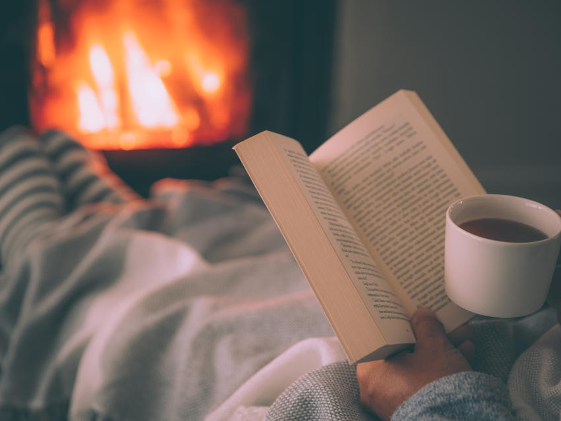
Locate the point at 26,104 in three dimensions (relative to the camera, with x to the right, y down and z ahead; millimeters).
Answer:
(-633, -265, 1194)

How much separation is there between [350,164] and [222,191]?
65 centimetres

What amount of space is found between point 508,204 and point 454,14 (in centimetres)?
140

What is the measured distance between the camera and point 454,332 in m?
0.38

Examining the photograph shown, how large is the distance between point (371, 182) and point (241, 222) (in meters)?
0.45

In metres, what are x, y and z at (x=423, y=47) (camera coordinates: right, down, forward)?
(0.47, -0.53, 1.58)

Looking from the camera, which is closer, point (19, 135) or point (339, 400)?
point (339, 400)

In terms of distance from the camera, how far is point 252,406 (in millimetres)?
426

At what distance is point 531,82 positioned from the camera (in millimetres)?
1644

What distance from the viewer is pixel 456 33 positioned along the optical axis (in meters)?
1.57

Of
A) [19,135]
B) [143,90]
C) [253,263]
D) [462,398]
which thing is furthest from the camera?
[143,90]

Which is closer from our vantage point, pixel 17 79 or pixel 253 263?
pixel 253 263

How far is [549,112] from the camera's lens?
1.68 metres

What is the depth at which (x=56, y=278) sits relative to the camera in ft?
2.30

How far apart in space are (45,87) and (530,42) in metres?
1.51

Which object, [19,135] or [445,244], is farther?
[19,135]

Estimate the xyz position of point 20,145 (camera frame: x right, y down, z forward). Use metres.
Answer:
(-0.59, -0.15, 1.09)

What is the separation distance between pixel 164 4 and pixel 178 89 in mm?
221

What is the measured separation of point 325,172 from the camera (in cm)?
43

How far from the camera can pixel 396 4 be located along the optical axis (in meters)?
1.52

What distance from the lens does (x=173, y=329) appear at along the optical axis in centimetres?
55

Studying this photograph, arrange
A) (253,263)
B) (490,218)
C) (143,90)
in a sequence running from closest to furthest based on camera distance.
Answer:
(490,218) → (253,263) → (143,90)

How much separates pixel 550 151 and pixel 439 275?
1598 mm
